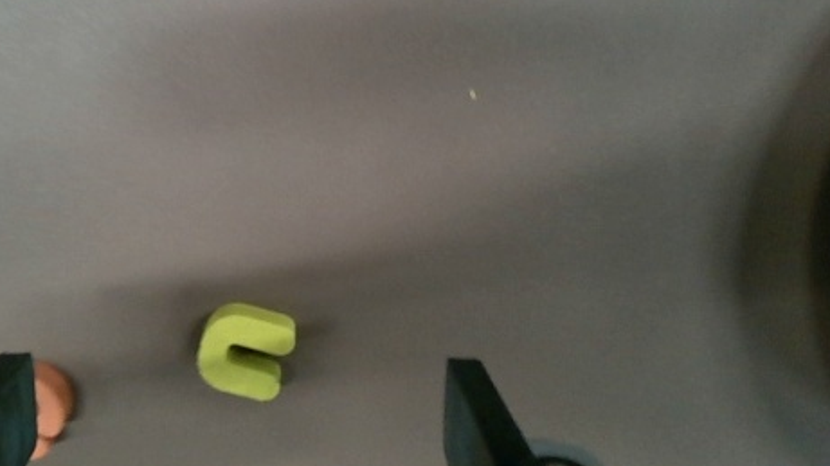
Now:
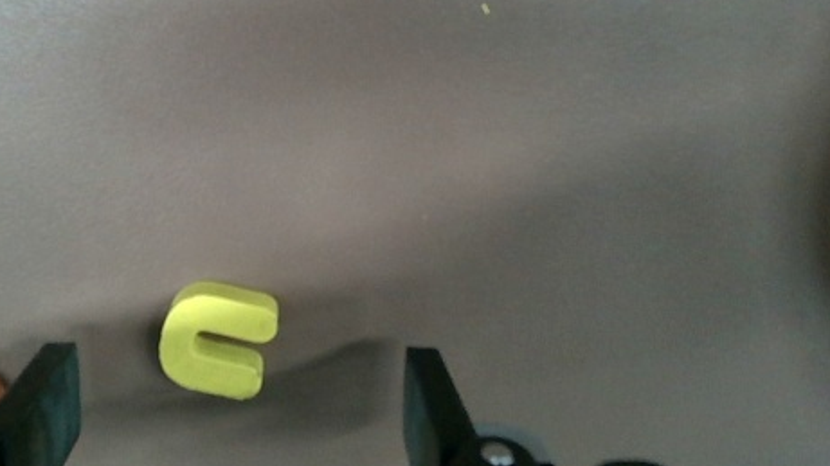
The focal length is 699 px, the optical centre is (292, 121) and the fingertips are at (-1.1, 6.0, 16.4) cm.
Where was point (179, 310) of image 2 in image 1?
[215, 326]
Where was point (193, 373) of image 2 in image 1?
[224, 377]
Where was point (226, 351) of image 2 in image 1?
[252, 360]
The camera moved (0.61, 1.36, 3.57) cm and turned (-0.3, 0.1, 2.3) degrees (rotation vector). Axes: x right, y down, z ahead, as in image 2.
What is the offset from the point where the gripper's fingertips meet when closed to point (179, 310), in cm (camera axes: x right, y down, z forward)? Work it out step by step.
In image 1: (215, 326)
Lens distortion: small
Corrected for the turn = (215, 326) rotated by (0.3, -0.1, -2.3) degrees = (222, 325)
Disparity in x = 222 - 179 = 43 px
Pixels from centre = 222 - 292 = -70 px
Depth = (focal length * move right - pixels from centre * move ahead) / disparity = (699 * 0.61 - (-70) * 3.57) / 43 = (426.39 - (-249.9)) / 43 = 676.29 / 43 = 15.7 cm
Right of the camera = (x - centre x) * depth / focal length = (179 - 292) * 15.7 / 699 = -2.5 cm
Down from the camera = (y - centre y) * depth / focal length = (310 - 121) * 15.7 / 699 = 4.2 cm
From the fingertips = (right, down, depth) - fingertips = (-2.5, 4.2, 15.7) - (-1.1, 6.0, 16.4) = (-1.4, -1.8, -0.7) cm
Is that point where the fingertips would close? maybe
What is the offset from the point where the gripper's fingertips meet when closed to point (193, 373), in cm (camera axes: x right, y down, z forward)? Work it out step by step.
In image 1: (224, 377)
Lens distortion: small
Corrected for the turn = (224, 377) rotated by (0.3, -0.1, -2.3) degrees = (233, 375)
Disparity in x = 233 - 193 = 40 px
Pixels from centre = 233 - 292 = -59 px
Depth = (focal length * move right - pixels from centre * move ahead) / disparity = (699 * 0.61 - (-59) * 3.57) / 40 = (426.39 - (-210.63)) / 40 = 637.02 / 40 = 15.9 cm
Right of the camera = (x - centre x) * depth / focal length = (193 - 292) * 15.9 / 699 = -2.3 cm
Down from the camera = (y - centre y) * depth / focal length = (373 - 121) * 15.9 / 699 = 5.7 cm
From the fingertips = (right, down, depth) - fingertips = (-2.3, 5.7, 15.9) - (-1.1, 6.0, 16.4) = (-1.2, -0.3, -0.5) cm
Is that point where the fingertips would close? yes
